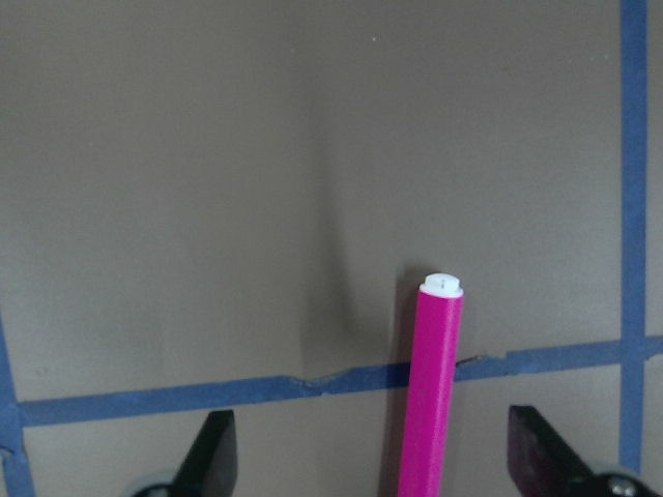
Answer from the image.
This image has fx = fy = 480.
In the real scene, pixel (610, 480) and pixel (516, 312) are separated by 9.0cm, point to point.
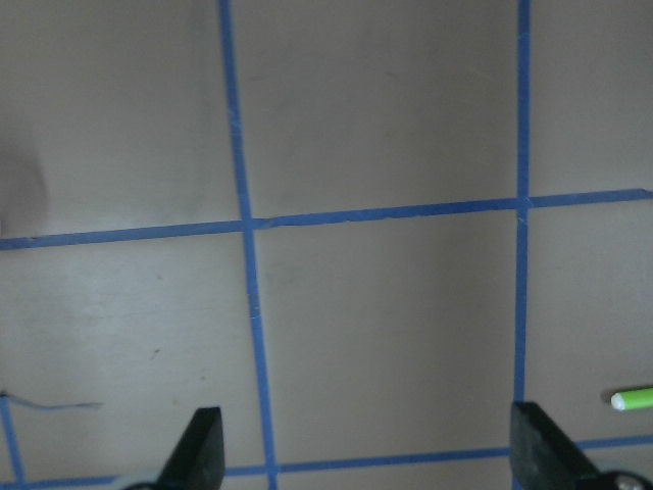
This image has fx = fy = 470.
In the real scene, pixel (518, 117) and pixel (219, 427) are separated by 35.2cm, point to point.
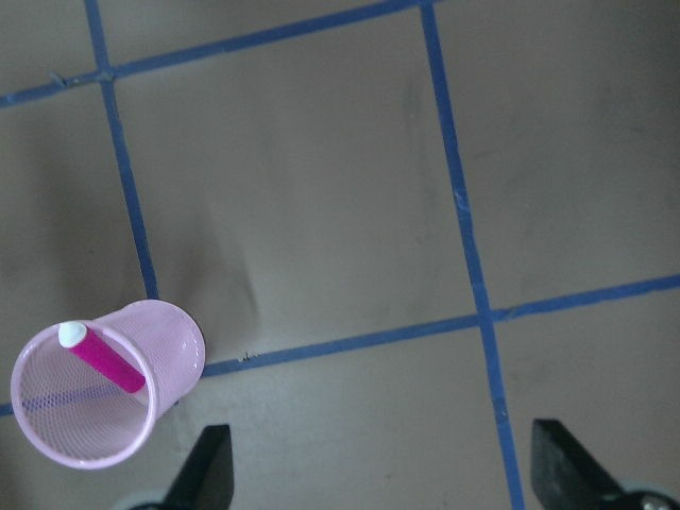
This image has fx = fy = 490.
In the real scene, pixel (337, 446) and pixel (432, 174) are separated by 22.1cm, point to point.
